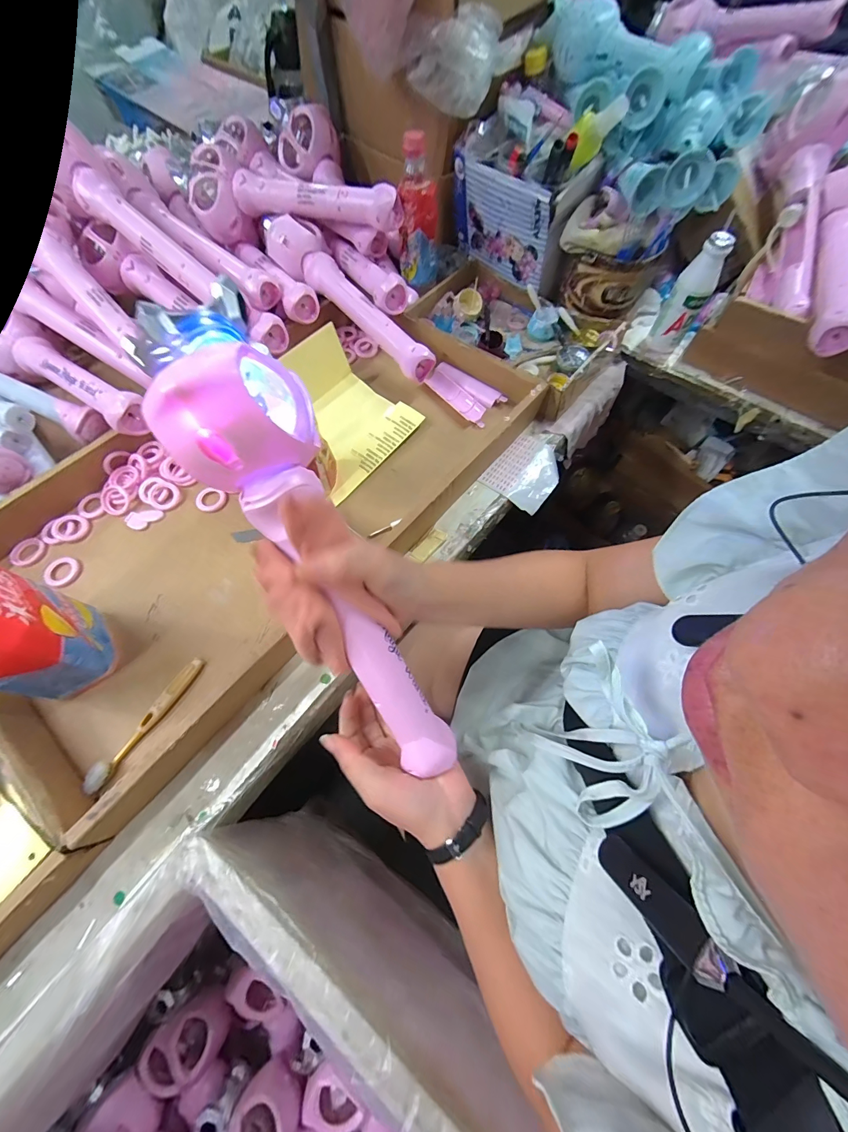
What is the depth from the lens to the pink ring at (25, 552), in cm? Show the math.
Opposite edges: (10, 566), (43, 541)
Actual size parallel to the image plane ≈ 5.0 cm
Apparent size = √((43 − 10)² + (566 − 541)²) = 41 px
Focal length ≈ 380 px
Depth = focal length × actual size / apparent size = 380 × 5.0 / 41 = 46.3 cm
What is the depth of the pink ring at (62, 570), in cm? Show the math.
Opposite edges: (43, 572), (82, 572)
Actual size parallel to the image plane ≈ 4.7 cm
Apparent size = 82 − 43 = 39 px
Depth = focal length × actual size / apparent size = 380 × 4.7 / 39 = 45.8 cm
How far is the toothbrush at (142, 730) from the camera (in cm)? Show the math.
Opposite edges: (199, 659), (85, 792)
Actual size parallel to the image plane ≈ 17.6 cm
Apparent size = √((199 − 85)² + (792 − 659)²) = 175 px
Depth = focal length × actual size / apparent size = 380 × 17.6 / 175 = 38.2 cm
